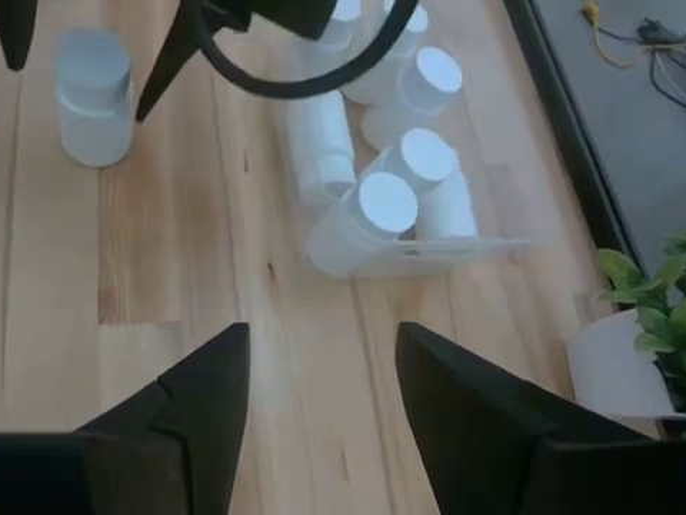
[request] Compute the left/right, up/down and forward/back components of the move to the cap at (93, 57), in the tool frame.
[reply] Left 10.1cm, up 6.9cm, forward 14.8cm.
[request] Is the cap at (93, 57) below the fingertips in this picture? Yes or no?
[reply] No.
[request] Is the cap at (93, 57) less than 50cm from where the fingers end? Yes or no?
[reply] Yes.
